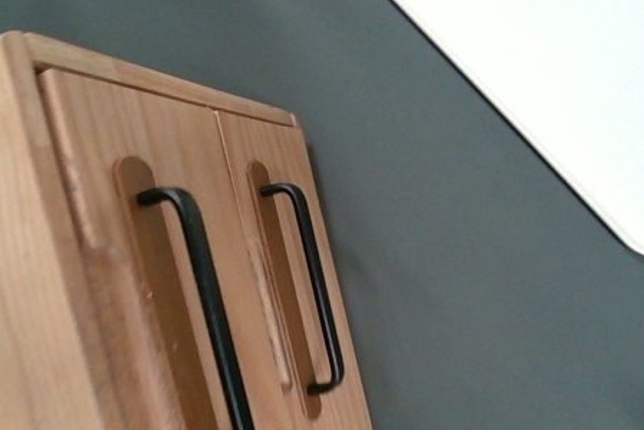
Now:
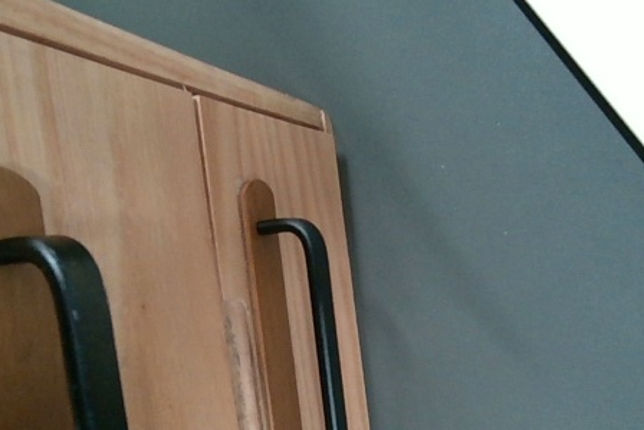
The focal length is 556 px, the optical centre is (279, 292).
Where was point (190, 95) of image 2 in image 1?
[211, 111]
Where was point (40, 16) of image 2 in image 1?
[136, 75]
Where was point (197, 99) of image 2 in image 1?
[216, 113]
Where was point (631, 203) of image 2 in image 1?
[506, 153]
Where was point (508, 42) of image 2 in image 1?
[414, 53]
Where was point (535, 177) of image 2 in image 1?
[443, 143]
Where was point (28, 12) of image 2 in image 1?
[131, 73]
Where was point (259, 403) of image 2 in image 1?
[274, 304]
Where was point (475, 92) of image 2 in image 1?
[396, 89]
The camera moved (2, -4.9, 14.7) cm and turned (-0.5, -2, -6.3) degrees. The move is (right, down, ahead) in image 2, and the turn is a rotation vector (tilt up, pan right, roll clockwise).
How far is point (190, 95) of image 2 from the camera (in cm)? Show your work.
In image 1: (211, 111)
Lens distortion: small
Without the rotation = (211, 111) rotated by (0.5, 2, 6.3) degrees = (251, 101)
Shift in x = 251 - 190 = 61 px
Pixels from centre = 251 - 279 = -28 px
Depth = (focal length * move right - pixels from centre * move ahead) / shift = (556 * 2 - (-28) * 14.7) / 61 = (1112 - (-411.6)) / 61 = 1523.6 / 61 = 25.0 cm
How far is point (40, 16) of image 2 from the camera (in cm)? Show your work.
In image 1: (136, 75)
Lens distortion: small
Without the rotation = (136, 75) rotated by (0.5, 2, 6.3) degrees = (181, 58)
Shift in x = 181 - 40 = 141 px
Pixels from centre = 181 - 279 = -98 px
Depth = (focal length * move right - pixels from centre * move ahead) / shift = (556 * 2 - (-98) * 14.7) / 141 = (1112 - (-1440.6)) / 141 = 2552.6 / 141 = 18.1 cm
